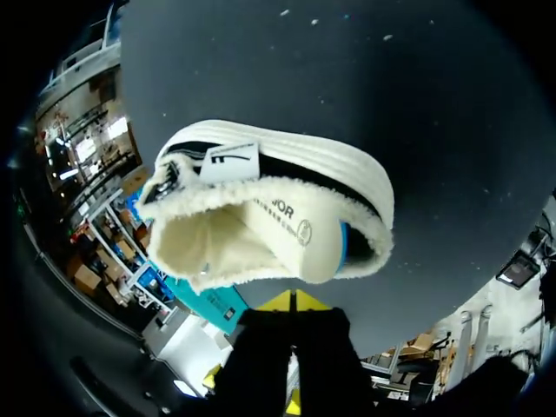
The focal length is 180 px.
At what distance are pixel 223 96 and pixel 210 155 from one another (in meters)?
0.07

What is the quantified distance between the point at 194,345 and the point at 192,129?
4504mm

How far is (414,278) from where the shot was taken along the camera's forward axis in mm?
137

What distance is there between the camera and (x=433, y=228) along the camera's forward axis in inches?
4.01

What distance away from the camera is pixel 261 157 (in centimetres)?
9.8

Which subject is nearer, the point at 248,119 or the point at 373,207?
the point at 373,207

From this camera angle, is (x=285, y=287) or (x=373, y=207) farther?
(x=285, y=287)

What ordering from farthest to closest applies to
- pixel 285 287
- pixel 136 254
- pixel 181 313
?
pixel 181 313 → pixel 136 254 → pixel 285 287

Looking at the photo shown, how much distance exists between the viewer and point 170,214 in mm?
75

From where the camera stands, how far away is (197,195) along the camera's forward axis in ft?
0.26

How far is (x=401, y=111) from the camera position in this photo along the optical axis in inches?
2.84

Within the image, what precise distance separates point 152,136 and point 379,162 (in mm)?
359

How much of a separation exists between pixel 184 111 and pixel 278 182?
6.96 inches

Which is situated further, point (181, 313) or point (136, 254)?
point (181, 313)

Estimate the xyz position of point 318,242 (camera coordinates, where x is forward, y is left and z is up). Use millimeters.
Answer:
(90, -14, -10)

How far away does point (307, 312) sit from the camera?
3.05 inches

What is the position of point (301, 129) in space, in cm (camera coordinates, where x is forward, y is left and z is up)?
(11.2, -0.8, 6.3)

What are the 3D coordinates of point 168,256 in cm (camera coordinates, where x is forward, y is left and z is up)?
(9.7, 7.8, -2.2)

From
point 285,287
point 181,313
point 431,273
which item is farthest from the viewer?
point 181,313

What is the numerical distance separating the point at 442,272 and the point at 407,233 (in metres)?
0.06

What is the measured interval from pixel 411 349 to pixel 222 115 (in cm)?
218.7

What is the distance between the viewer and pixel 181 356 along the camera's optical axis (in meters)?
2.73

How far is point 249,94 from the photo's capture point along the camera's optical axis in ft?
0.36
